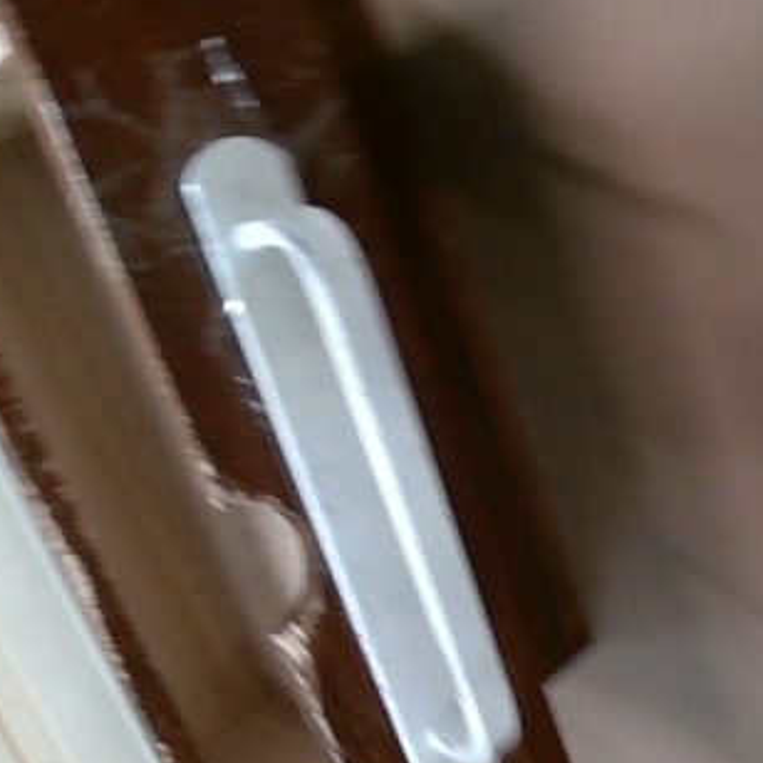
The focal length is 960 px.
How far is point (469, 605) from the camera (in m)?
0.276
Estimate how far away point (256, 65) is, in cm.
25.5
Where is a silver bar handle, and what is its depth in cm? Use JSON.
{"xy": [357, 501], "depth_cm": 26.5}
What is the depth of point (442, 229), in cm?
45.0
